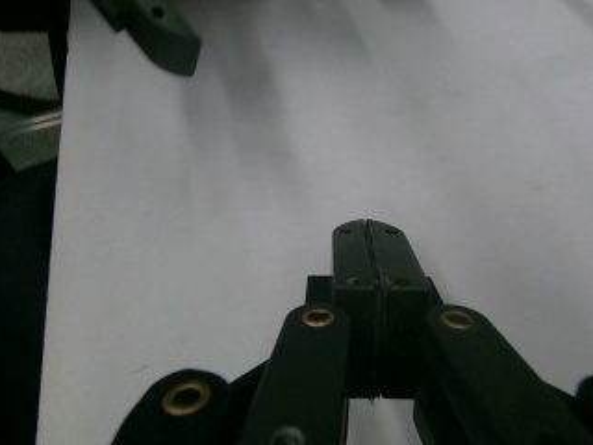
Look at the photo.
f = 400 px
Along the viewing direction, how far away is pixel 47,399? Round it. Answer in a sentence.

It's 13 centimetres away.

Tell me the distance between the camera and pixel 301,88. Round it. Tell me briefly.

Somewhere near 17 centimetres.

Tell me how far into the scene pixel 495,312 sits, measured from the camera. Round it. Answer in a sentence.

The camera is 12 centimetres from pixel 495,312.

Estimate the camera's range to pixel 397,375. Round it. Tell me briefly.

Estimated at 7 centimetres.

Can you estimate how far pixel 301,88 is from pixel 566,282? Round it. Tell me briefly.

Straight line: 13 centimetres.

Work out which of pixel 484,62 and pixel 566,282 is closer to the camera. Answer in a sentence.

Pixel 566,282 is the nearer one.

What distance is pixel 273,342 from the camera at? Round it. Tell me briefly.

Looks like 12 centimetres.

